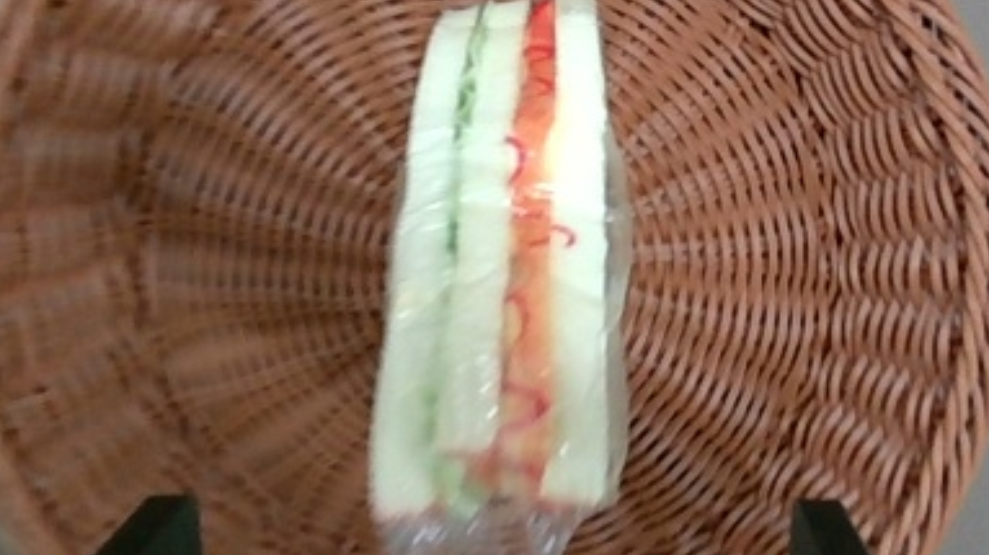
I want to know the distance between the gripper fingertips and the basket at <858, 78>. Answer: Roughly 18 cm
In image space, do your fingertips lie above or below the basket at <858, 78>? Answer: Below
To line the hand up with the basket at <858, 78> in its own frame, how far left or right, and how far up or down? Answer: Right by 9 cm, then up by 6 cm
